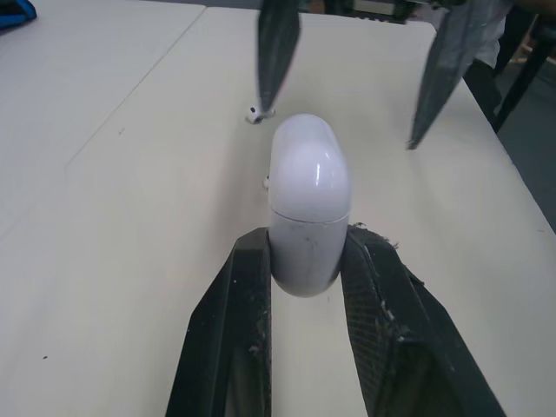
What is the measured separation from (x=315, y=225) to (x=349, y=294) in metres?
0.018

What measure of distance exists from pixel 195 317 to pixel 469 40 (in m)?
0.134

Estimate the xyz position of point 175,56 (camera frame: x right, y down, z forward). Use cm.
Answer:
(-12.5, -18.7, 42.0)

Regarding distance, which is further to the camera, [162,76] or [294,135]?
[162,76]

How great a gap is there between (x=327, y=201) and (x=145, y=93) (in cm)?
32.9

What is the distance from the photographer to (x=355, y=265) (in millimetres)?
76

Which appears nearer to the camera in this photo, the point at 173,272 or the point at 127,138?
the point at 173,272

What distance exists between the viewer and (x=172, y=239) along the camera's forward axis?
8.34 inches

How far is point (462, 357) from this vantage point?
58mm

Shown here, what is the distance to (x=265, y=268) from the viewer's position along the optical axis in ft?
0.236

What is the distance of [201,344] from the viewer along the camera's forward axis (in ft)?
0.197

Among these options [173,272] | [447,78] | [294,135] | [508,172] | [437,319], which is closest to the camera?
[437,319]

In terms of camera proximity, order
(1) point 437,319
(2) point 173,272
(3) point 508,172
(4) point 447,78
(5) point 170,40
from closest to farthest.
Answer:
(1) point 437,319, (4) point 447,78, (2) point 173,272, (3) point 508,172, (5) point 170,40

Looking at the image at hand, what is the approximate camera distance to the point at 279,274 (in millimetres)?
87

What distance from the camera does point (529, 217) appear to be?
0.241 m

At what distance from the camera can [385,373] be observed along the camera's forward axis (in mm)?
61

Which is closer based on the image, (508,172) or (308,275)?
(308,275)

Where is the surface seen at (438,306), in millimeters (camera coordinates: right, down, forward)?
(31, 19, 64)

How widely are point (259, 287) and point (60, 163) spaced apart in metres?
0.261

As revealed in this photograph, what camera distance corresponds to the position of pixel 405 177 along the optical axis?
261 mm

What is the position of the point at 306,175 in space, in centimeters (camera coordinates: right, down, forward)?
(0.7, -0.7, 7.6)

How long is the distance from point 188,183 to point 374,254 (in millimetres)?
197

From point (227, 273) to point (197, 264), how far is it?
0.134 metres
